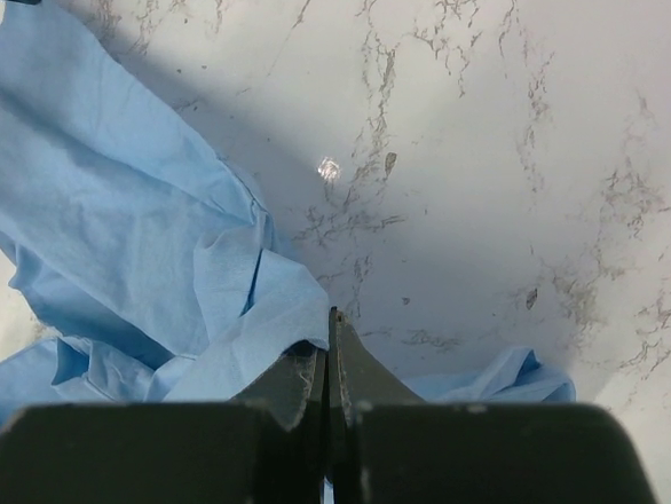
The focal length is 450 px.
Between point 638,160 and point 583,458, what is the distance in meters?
0.29

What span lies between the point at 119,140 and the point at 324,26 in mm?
188

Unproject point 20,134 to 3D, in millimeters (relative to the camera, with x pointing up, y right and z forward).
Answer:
(104, -279, 394)

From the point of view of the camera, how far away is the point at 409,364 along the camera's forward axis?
314 millimetres

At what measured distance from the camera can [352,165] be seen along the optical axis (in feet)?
1.03

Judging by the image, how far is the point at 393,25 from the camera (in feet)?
0.98

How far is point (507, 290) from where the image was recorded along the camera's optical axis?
0.29 meters

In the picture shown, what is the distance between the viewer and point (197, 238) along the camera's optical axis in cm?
35.8

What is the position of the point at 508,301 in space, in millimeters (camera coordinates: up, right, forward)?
(-32, 113, 290)

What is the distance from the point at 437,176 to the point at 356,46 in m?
0.11

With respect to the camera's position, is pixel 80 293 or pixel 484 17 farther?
pixel 80 293

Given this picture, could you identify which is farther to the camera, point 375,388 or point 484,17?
point 484,17

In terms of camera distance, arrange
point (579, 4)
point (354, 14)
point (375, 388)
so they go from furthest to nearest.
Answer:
point (354, 14)
point (579, 4)
point (375, 388)

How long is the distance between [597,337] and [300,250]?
0.20 m

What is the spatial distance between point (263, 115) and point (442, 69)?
0.428ft

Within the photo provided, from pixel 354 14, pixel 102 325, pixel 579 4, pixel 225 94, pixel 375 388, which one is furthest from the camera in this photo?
pixel 102 325

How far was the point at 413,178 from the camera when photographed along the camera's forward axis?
302mm

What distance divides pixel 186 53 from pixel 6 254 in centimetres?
24.9

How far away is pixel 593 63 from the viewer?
263 millimetres

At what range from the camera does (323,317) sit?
0.14 m

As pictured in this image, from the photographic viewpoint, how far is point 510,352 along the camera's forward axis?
0.28 m

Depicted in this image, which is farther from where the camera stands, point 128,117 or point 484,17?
point 128,117

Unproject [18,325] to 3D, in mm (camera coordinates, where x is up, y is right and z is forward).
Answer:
(-73, -313, 436)
